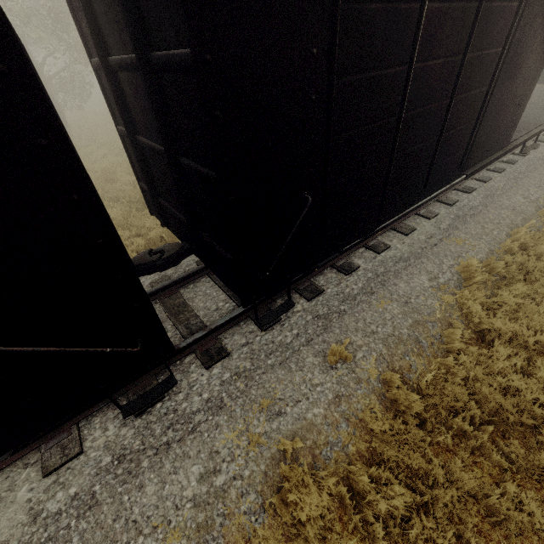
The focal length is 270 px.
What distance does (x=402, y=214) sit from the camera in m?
6.59

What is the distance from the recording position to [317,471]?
10.4 feet

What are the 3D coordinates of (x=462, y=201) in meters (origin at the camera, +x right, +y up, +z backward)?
(5.17, 1.92, -7.37)

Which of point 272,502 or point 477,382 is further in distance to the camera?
point 477,382

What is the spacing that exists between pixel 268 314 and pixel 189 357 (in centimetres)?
152

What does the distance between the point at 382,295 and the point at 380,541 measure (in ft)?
11.2

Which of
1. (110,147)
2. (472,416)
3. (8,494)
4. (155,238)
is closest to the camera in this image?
(8,494)

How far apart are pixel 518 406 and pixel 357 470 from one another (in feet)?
8.03

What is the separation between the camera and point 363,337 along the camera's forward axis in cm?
443

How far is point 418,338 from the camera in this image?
4500 mm

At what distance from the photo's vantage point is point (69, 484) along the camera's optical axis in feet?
10.0

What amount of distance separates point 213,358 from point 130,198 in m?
8.15

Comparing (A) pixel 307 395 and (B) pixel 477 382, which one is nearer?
(A) pixel 307 395

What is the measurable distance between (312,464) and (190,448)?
4.96ft

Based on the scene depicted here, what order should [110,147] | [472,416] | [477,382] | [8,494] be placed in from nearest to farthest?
[8,494] → [472,416] → [477,382] → [110,147]

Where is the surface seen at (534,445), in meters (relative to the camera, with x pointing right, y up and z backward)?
(3.20, -2.12, -3.32)

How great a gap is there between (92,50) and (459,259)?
23.9 feet

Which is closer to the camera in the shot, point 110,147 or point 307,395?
point 307,395

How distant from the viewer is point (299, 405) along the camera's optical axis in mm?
3680

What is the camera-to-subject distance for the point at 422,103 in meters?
3.64

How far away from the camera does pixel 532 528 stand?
2.96 meters

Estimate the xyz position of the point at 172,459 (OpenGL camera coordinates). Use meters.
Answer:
(-1.20, -2.27, -3.29)

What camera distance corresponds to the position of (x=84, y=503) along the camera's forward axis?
2.99m
